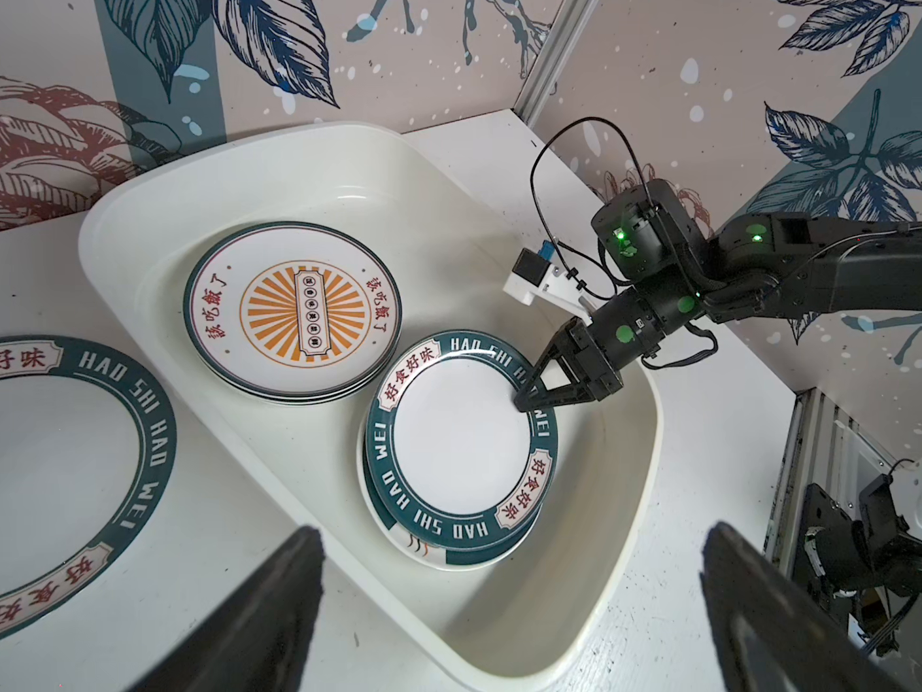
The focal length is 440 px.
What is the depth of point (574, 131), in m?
0.866
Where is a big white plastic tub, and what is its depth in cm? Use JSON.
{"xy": [499, 623], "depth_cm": 35.3}
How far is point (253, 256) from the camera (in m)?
0.420
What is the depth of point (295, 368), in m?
0.384
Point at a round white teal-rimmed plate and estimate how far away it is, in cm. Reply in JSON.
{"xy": [28, 424], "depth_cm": 29.9}
